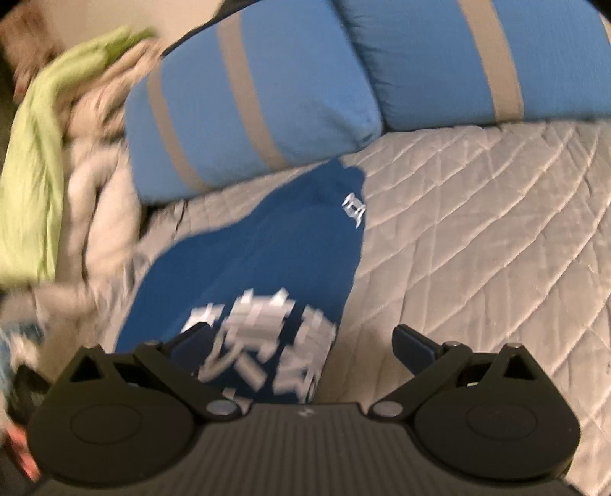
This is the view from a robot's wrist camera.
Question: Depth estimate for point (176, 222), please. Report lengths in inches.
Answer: 23.7 in from the camera.

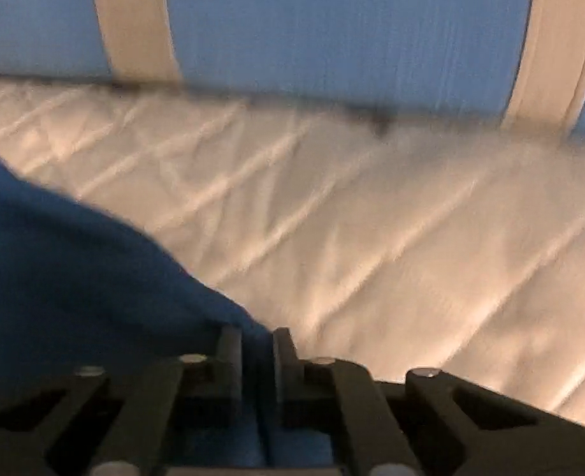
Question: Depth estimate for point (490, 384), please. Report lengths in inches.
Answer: 6.5 in from the camera.

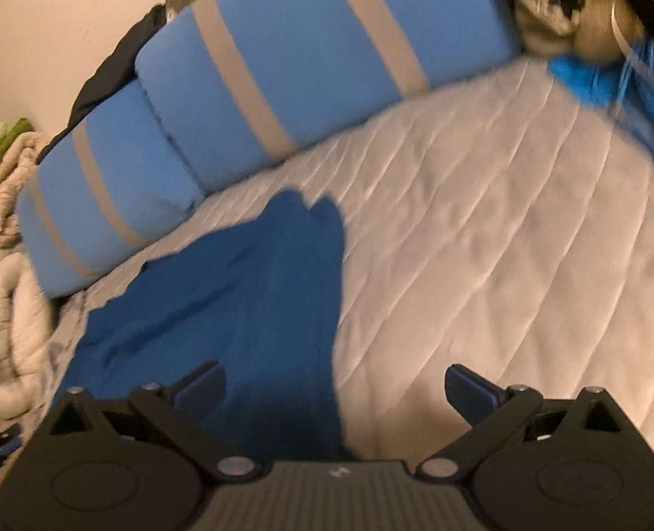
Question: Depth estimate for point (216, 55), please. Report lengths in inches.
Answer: 18.0 in from the camera.

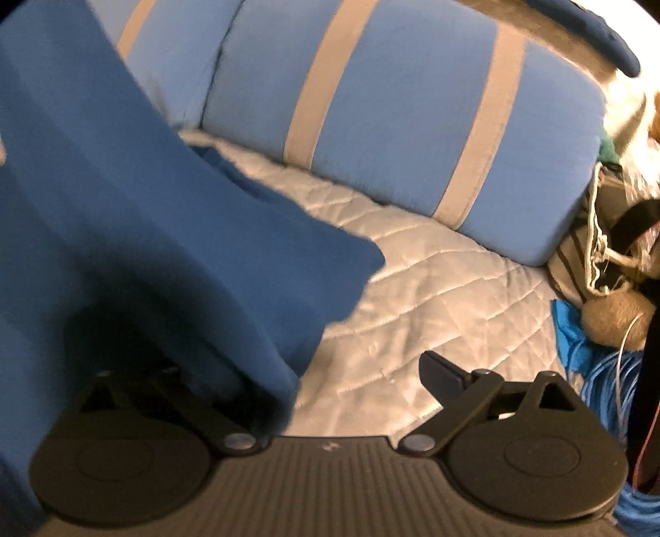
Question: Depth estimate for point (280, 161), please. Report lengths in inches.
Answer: 16.6 in from the camera.

